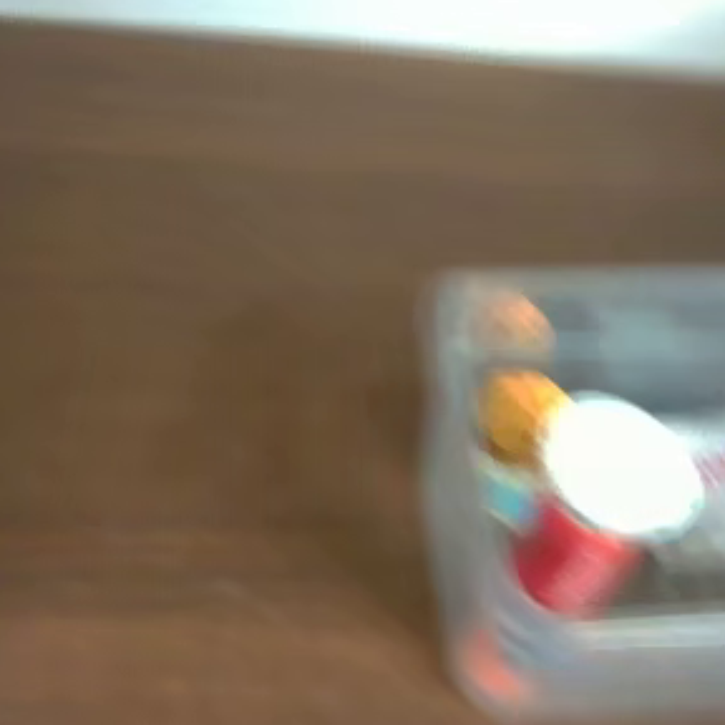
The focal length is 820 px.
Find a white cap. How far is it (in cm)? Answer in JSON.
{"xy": [623, 477], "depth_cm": 19.6}
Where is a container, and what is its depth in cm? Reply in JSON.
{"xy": [691, 341], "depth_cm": 32.1}
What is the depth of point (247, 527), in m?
0.327
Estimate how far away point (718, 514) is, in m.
0.317
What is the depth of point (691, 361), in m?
0.331
